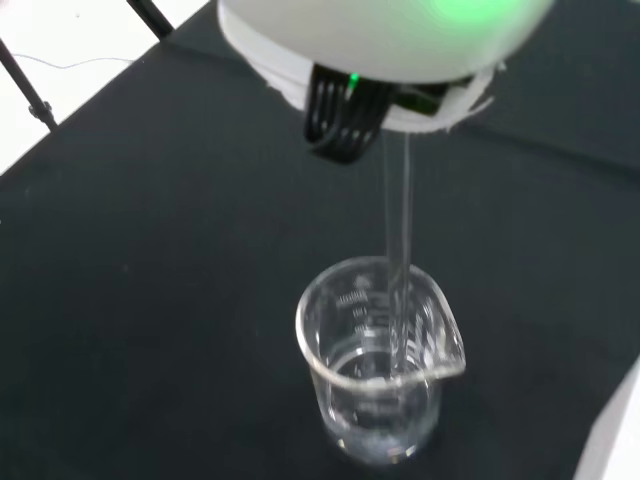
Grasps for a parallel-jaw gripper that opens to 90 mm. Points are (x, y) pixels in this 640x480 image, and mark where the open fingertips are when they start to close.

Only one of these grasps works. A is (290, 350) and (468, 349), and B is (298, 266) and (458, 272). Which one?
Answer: A

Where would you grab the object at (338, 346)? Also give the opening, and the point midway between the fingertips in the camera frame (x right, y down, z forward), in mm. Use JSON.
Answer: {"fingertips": [[281, 354], [476, 348]], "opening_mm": 90, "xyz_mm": [26, 52, 285]}

